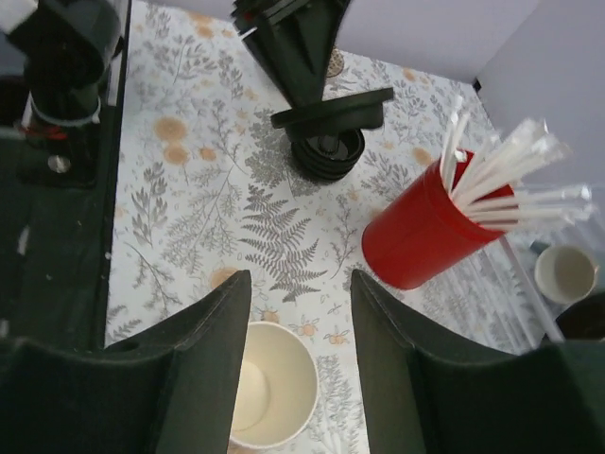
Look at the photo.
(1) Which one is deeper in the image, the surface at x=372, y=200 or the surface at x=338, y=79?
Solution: The surface at x=338, y=79.
